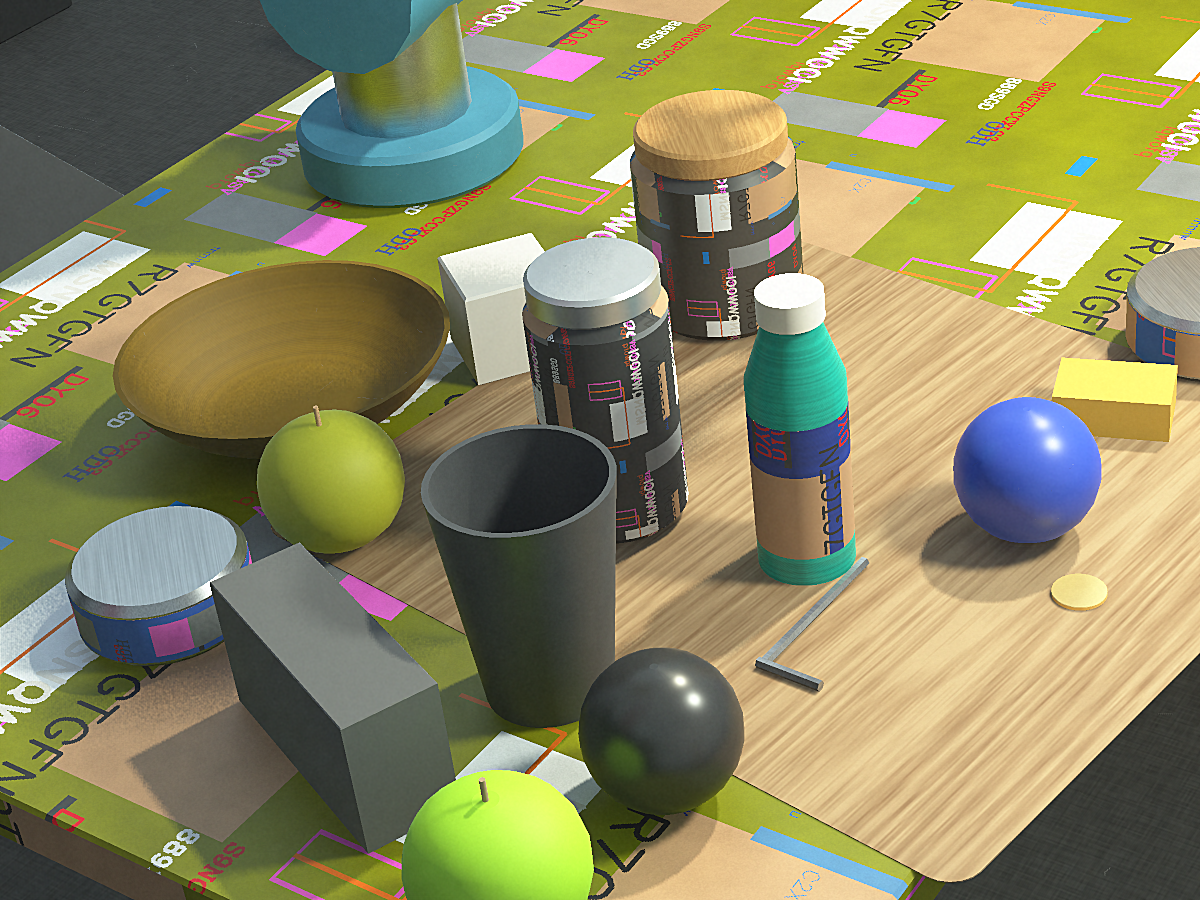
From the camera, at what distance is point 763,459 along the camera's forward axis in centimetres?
98.6

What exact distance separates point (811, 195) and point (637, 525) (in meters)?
0.357

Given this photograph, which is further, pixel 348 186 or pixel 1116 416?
pixel 348 186

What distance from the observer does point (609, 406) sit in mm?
1008

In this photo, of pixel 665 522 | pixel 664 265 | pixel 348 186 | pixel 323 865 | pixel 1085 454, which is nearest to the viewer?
pixel 323 865

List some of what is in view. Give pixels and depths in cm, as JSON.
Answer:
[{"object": "can", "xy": [154, 584], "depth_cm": 101.2}, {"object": "hex key", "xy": [801, 626], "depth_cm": 98.5}]

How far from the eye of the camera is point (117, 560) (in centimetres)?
103.1

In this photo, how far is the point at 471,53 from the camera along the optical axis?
1.559 meters

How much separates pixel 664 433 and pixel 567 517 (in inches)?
3.54

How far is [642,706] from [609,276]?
0.733 feet

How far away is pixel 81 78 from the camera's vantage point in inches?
131.69

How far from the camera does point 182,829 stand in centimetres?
92.5

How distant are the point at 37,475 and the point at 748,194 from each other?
39.9cm

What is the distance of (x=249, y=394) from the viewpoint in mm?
1200

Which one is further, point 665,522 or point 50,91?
point 50,91

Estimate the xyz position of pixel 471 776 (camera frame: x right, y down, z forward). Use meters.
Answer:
(-0.049, 0.123, 0.840)

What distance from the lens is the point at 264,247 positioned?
1350 mm

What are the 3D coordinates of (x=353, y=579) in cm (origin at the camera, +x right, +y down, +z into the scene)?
(-11.7, 6.2, 105.8)
